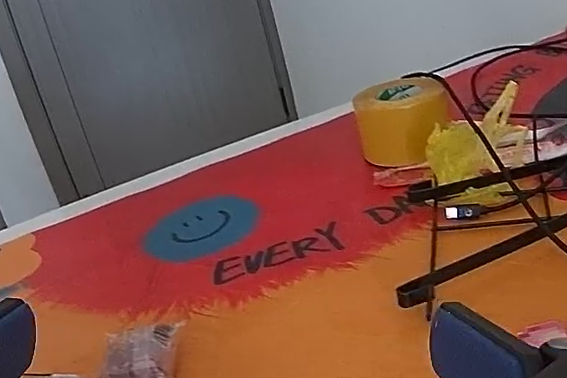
Q: Quick one: the yellow tape roll at x=398, y=115 wider than 0.05 metres? Answer yes or no.
A: yes
Q: Left or right: in which direction does the yellow tape roll at x=398, y=115 need to move to be horizontally centred, with the camera kept still?
A: left
